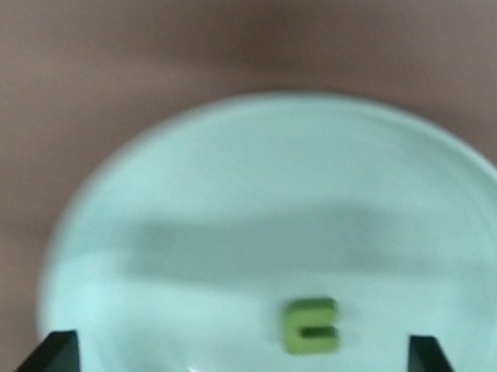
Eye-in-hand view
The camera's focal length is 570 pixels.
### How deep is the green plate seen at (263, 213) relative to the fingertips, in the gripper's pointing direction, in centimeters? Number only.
6.3

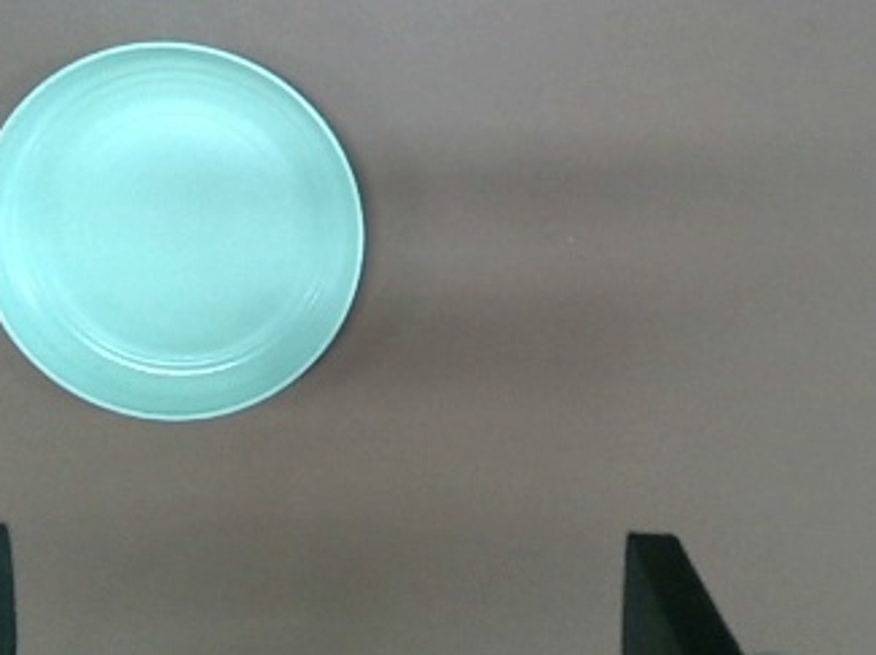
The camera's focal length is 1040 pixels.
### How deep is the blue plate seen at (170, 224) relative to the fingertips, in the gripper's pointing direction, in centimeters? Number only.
38.9

